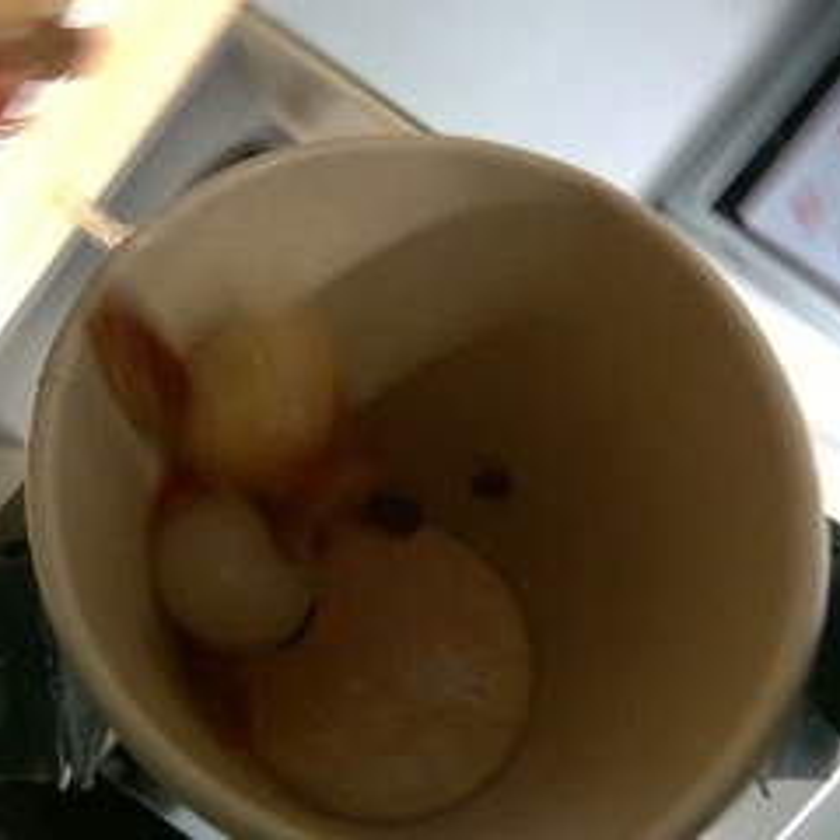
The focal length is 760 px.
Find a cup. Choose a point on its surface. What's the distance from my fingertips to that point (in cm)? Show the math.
Where the fingertips would meet: pixel (376, 464), depth ≈ 11.2 cm
Cup: pixel (628, 404), depth ≈ 9.3 cm
Forward = object depth − fingertip depth = 9.3 − 11.2 = -1.9 cm
Right of the fingertips ≈ 2.9 cm
Down from the fingertips ≈ -0.8 cm
Total distance = √(forward² + right² + down²) = √((-1.9)² + 2.9² + (-0.8)²) = 3.6 cm
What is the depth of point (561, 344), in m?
0.10
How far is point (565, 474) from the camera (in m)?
0.11
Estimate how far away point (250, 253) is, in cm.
9.1
